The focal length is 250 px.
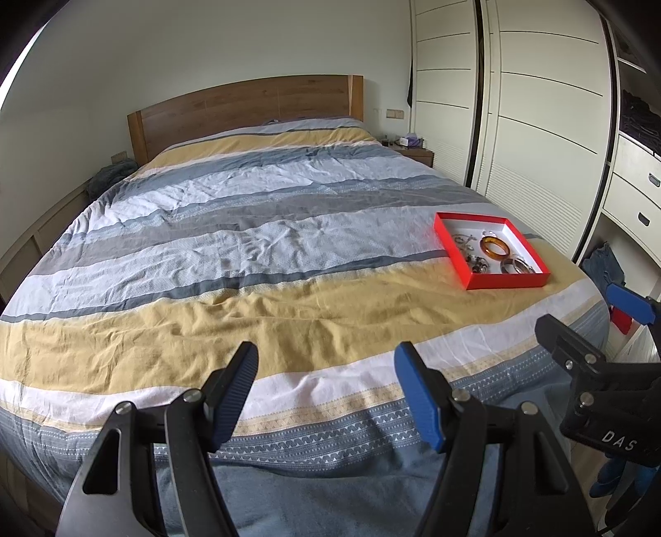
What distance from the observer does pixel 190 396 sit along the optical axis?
0.227ft

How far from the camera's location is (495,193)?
1.25m

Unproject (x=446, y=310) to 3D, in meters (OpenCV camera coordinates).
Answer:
(0.175, 0.047, 0.341)

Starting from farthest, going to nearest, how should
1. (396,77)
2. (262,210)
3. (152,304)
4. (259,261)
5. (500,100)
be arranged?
(396,77) → (500,100) → (262,210) → (259,261) → (152,304)

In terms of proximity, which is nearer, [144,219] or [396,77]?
[144,219]

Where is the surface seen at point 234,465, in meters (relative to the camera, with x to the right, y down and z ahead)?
(-0.087, 0.175, 0.178)

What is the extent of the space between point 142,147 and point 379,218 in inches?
77.14

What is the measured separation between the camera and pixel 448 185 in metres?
0.77

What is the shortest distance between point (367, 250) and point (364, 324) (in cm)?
16.8

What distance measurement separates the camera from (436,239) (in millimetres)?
487

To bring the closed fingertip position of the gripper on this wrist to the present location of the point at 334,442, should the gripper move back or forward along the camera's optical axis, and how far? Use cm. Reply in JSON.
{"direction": "forward", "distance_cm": 7.3}

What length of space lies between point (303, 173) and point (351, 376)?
0.77 m

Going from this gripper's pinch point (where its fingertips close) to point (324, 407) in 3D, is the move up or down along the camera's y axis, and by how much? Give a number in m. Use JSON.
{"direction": "down", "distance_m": 0.096}

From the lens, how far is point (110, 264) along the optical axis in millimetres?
446

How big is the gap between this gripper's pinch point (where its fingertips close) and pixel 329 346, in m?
0.18

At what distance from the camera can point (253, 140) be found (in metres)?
1.31

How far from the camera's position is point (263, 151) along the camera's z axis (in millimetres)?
1209

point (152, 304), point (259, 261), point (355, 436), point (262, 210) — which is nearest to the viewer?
point (355, 436)

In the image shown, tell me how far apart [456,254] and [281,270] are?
30.9 cm

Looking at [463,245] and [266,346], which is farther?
[463,245]

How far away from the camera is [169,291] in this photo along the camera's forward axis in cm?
37.2

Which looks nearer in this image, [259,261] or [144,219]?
[259,261]

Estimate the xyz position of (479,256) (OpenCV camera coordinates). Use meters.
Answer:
(0.307, -0.044, 0.447)

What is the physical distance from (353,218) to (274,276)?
0.24 meters

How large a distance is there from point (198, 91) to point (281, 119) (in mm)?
693

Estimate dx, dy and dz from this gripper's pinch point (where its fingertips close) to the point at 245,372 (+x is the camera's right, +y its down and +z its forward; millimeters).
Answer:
(-33, 4, -36)

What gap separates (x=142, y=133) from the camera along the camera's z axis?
4.299 ft
